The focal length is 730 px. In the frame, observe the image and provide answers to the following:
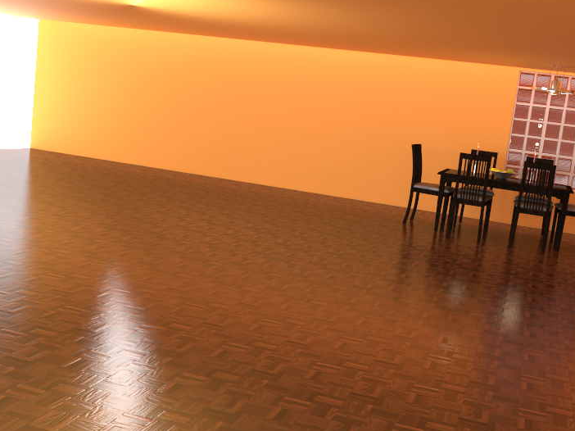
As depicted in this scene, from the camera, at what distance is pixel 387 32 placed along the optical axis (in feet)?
18.8

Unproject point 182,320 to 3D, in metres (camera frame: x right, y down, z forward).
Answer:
(-0.50, 0.50, 3.48)

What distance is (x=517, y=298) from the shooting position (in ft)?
15.3

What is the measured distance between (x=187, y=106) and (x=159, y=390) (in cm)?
698

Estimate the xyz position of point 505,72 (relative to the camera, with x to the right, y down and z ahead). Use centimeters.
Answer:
(243, -159, 797)

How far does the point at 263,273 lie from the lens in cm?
458

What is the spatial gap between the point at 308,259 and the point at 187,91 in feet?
15.7

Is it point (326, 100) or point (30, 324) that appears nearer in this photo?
point (30, 324)

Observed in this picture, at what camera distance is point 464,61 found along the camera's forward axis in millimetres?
7694

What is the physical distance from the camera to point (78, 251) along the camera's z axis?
15.1 feet

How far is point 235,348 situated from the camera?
3188 mm

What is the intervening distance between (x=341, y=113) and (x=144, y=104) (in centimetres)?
265

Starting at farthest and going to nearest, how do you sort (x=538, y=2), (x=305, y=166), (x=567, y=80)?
(x=305, y=166) → (x=567, y=80) → (x=538, y=2)

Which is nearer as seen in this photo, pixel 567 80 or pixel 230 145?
pixel 567 80

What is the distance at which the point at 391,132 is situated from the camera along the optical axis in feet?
27.8

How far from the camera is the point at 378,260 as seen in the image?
5.34m

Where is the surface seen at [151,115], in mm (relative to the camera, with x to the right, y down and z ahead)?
(-1767, -1294, 9493)

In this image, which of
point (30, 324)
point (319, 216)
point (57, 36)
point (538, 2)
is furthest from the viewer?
point (57, 36)

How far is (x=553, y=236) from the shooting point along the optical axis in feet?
23.3

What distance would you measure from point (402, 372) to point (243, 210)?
4012 millimetres

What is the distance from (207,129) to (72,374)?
6.73 meters

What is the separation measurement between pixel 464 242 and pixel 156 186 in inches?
131

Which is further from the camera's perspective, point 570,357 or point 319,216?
point 319,216
